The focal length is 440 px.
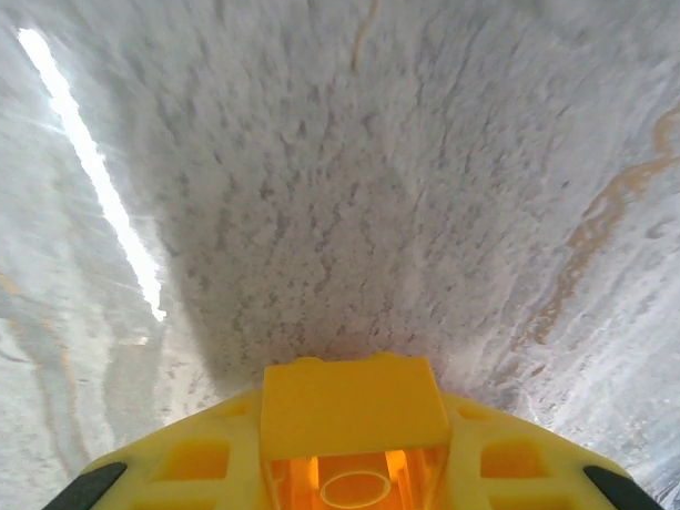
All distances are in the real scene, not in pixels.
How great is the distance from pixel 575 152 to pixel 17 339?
0.115 metres

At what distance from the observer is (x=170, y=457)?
6.5cm

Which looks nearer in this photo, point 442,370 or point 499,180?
point 499,180

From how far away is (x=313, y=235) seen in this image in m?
0.084

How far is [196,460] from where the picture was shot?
6.8cm

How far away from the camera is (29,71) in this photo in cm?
6.1

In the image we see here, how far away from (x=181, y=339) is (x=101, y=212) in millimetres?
31

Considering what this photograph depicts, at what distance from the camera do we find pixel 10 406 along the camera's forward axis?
9.2 cm

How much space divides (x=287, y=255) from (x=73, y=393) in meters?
0.056

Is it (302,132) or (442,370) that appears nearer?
(302,132)

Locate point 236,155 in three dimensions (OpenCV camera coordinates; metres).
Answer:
(-0.017, -0.017, 0.073)

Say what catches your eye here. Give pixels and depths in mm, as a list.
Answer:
- orange-yellow brick (352,406): 72 mm

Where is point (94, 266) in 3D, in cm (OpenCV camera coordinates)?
(-4.4, 0.2, 7.9)

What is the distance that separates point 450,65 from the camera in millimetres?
71

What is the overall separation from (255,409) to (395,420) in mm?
28

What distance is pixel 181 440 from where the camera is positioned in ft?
0.226

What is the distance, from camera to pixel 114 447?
0.104 m

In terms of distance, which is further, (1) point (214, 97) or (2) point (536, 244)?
(2) point (536, 244)
